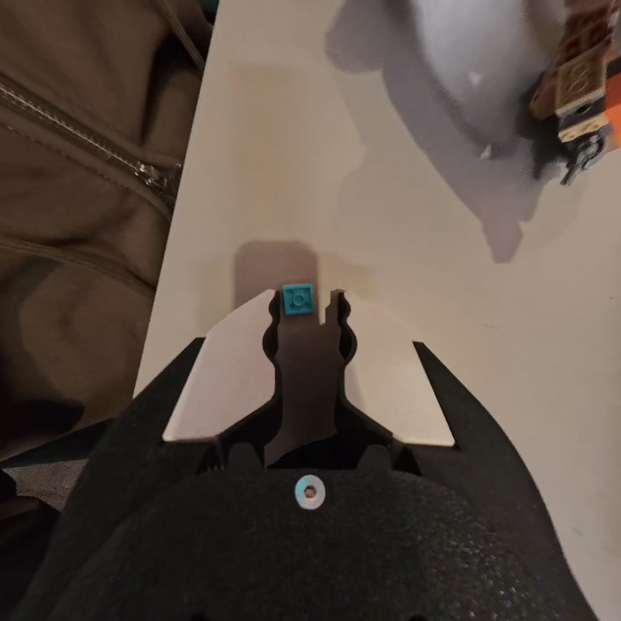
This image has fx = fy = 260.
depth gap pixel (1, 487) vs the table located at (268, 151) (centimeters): 3.3
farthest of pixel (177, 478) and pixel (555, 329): pixel (555, 329)
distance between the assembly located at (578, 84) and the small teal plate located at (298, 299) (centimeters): 17.1
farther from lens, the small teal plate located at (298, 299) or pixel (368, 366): small teal plate located at (298, 299)
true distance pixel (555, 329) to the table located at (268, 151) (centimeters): 19.4
